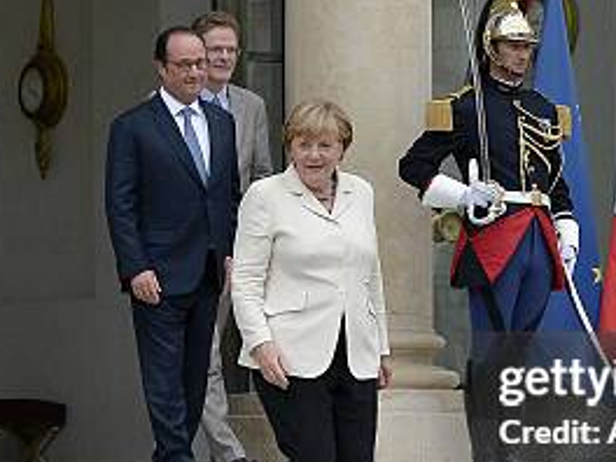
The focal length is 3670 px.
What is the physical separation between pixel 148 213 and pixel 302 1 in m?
2.15

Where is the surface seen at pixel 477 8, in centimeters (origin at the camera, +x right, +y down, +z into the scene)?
(83, -109, 1793)

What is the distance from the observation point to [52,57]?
65.1 feet

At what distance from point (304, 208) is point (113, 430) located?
290 inches

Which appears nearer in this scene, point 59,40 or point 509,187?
point 509,187

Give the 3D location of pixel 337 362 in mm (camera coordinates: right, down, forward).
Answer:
(94, 424, 11826)

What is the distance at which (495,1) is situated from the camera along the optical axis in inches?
571

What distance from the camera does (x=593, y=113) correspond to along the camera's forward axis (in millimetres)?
18208

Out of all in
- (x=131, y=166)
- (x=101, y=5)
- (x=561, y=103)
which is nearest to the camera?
(x=131, y=166)

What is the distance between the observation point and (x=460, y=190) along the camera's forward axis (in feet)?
47.0

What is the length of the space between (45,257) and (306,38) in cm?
506

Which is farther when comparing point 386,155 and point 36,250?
point 36,250

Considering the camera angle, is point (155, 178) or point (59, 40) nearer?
point (155, 178)

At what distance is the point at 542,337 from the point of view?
1474cm

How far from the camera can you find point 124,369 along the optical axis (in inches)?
752

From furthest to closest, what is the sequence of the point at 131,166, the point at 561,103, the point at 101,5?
the point at 101,5 → the point at 561,103 → the point at 131,166

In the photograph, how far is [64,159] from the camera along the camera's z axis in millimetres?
19780

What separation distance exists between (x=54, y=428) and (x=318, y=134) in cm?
772

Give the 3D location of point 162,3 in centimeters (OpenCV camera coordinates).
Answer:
(-74, -116, 1870)

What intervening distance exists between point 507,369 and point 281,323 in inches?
113

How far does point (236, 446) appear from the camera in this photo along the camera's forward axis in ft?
47.2

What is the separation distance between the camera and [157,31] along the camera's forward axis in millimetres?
18793

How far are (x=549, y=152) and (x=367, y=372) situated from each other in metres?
3.00
